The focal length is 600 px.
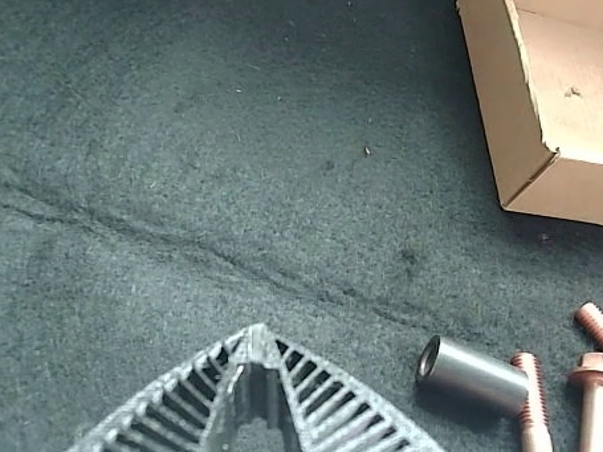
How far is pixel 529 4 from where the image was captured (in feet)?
1.096

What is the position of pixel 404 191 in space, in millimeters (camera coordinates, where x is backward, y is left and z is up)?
(-249, -43, 14)

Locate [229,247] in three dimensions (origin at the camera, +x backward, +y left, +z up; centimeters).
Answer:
(-21.1, 2.5, -0.7)

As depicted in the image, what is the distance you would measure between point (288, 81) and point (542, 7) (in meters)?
0.166

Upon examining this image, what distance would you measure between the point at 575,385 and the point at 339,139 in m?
0.133

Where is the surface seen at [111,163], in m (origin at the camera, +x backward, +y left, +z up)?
(-0.215, 0.067, 0.022)

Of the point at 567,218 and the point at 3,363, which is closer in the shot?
the point at 3,363

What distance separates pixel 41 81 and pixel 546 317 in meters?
0.212

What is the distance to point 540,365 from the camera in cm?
22.3

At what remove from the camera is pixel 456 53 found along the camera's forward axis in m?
0.311

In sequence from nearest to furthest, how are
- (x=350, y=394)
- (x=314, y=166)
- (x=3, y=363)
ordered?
(x=350, y=394)
(x=3, y=363)
(x=314, y=166)

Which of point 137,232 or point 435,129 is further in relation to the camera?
point 435,129

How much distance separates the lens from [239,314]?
199 millimetres

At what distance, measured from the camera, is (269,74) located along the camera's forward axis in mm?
262

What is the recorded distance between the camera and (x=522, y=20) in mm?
333

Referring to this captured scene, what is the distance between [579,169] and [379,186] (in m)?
0.076

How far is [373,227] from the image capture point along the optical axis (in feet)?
0.768

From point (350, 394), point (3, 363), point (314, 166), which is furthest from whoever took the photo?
point (314, 166)

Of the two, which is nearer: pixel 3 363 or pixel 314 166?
pixel 3 363

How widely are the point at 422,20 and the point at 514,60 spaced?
0.228 ft

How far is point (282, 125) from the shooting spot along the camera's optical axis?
0.816ft

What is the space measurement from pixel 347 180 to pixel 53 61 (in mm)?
121

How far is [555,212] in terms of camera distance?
25.9 cm
